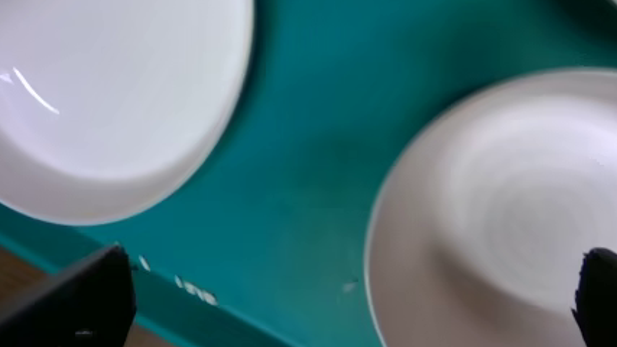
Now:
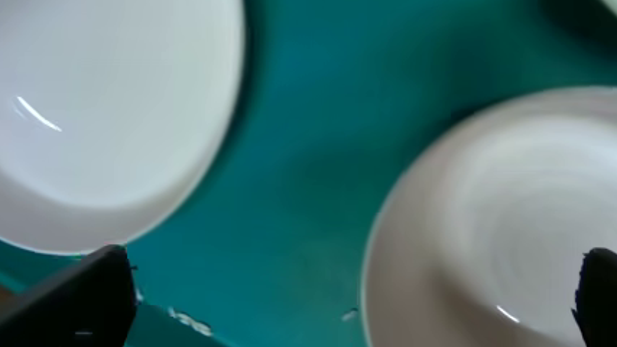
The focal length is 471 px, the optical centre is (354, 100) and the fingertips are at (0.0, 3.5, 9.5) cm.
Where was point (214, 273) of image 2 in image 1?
[220, 246]
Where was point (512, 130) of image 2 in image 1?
[508, 110]
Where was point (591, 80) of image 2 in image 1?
[588, 62]
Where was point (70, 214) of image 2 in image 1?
[75, 184]
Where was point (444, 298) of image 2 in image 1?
[442, 271]
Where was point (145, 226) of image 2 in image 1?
[150, 199]
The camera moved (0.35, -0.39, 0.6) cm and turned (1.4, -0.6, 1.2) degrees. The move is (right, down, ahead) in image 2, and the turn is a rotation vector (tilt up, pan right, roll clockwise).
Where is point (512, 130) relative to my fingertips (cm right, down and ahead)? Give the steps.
In image 1: (508, 110)
Lens distortion: small
With the camera's turn undone = (508, 110) rotated by (-1.4, 0.6, -1.2) degrees = (514, 118)
Parallax in y = 118 − 130 = -12 px
Pixels from centre = 118 − 100 = 18 px
Depth = (focal length × move down − pixels from centre × move ahead) / parallax = (471 × (-0.39) − 18 × 0.6) / (-12) = (-183.69 − 10.8) / (-12) = -194.49 / (-12) = 16.2 cm
Right of the camera = (x − centre x) × depth / focal length = (512 − 354) × 16.2 / 471 = 5.4 cm
Down from the camera = (y − centre y) × depth / focal length = (130 − 100) × 16.2 / 471 = 1.0 cm
From the fingertips = (right, down, depth) − fingertips = (5.4, 1.0, 16.2) − (0.0, 3.5, 9.5) = (5.4, -2.5, 6.7) cm
Between the fingers? no
